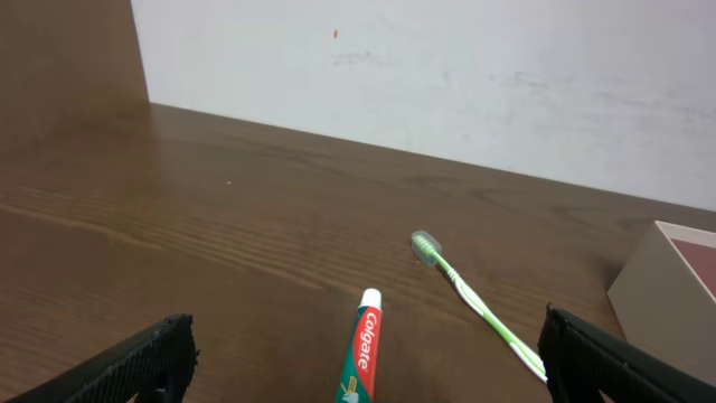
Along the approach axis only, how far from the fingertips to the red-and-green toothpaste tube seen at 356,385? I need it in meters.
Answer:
0.089m.
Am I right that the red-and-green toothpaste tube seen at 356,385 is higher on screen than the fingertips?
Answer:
No.
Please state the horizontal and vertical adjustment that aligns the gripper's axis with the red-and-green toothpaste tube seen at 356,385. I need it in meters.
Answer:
Left by 0.002m / down by 0.139m.
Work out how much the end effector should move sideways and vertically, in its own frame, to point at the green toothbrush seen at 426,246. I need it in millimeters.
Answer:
Right by 66mm / down by 129mm.
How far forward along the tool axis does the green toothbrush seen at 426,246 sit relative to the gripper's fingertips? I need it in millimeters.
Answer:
239mm.
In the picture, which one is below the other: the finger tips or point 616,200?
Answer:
The finger tips.
